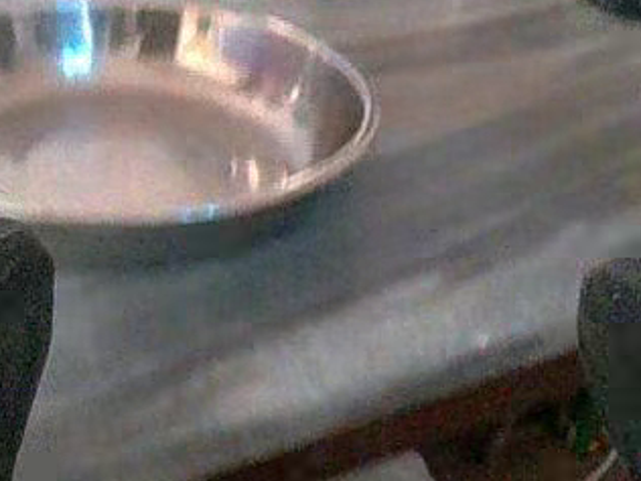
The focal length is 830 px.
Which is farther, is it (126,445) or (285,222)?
(285,222)

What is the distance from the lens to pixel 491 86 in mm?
358

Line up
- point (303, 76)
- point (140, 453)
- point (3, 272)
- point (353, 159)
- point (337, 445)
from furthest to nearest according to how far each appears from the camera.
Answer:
point (303, 76)
point (353, 159)
point (337, 445)
point (140, 453)
point (3, 272)

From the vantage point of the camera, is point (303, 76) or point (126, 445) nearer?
point (126, 445)

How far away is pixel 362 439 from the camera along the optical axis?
0.664 feet

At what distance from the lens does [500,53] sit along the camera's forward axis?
0.39m

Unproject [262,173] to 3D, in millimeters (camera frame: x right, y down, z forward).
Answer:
(-19, -22, 267)

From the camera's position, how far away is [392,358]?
20.7 cm

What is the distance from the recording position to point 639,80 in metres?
0.38

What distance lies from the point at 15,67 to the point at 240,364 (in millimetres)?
146

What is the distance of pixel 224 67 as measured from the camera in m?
0.30

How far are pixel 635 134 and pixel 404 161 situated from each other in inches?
4.04

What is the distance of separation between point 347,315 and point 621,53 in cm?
26.2

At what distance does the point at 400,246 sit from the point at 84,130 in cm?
11.3

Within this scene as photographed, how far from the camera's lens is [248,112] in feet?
0.96

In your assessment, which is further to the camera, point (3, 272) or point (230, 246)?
point (230, 246)

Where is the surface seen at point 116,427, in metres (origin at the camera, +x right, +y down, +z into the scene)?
(-0.044, 0.041, 0.176)

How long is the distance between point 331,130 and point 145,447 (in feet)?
0.45

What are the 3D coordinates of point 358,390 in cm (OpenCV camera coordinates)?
(0.9, 3.6, 19.8)

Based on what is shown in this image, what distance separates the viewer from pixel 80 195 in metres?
0.25

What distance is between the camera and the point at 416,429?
21.3 centimetres

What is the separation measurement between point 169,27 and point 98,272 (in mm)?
121

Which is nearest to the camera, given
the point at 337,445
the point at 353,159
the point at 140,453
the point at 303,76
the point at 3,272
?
the point at 3,272
